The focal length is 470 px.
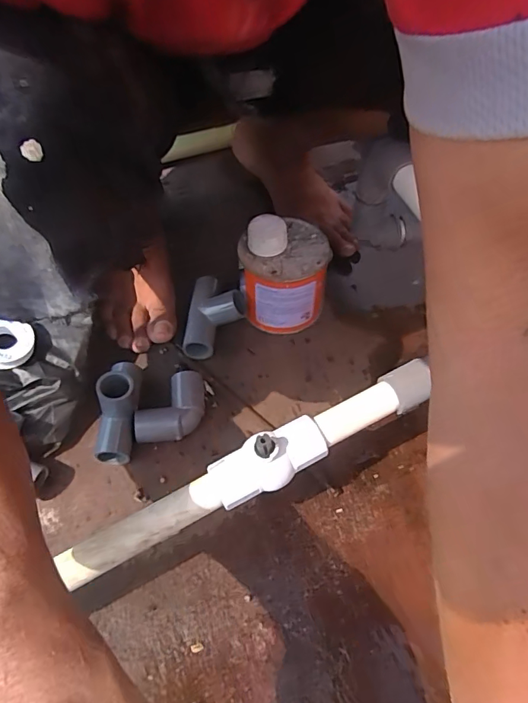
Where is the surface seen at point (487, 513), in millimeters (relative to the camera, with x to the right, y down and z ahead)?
(70, 51, 147)

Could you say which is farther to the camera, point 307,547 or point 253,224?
point 253,224

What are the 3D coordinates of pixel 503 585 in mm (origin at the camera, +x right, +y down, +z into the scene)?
(72, 71, 142)

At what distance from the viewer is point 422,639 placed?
14.76 inches

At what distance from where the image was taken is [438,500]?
17.0cm

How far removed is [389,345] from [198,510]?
0.309 metres

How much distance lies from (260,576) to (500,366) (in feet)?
1.071

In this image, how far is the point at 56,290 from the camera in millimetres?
219

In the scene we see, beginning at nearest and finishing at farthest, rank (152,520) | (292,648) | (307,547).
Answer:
(152,520)
(292,648)
(307,547)

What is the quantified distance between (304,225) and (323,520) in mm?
314

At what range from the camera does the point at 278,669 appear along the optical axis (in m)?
0.365

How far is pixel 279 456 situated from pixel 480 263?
0.233 metres

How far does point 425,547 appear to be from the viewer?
417 millimetres

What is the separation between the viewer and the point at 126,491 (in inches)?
17.61

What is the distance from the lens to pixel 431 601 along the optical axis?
39.3cm

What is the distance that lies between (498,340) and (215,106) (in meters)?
0.340

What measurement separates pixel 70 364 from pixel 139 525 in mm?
206

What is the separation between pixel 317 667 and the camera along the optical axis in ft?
1.197

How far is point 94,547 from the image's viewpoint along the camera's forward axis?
0.328 m

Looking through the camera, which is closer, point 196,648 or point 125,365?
point 196,648

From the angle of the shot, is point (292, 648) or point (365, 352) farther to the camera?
point (365, 352)

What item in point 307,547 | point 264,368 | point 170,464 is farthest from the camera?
point 264,368

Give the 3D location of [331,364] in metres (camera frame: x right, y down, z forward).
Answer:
(0.076, 0.014, 0.526)
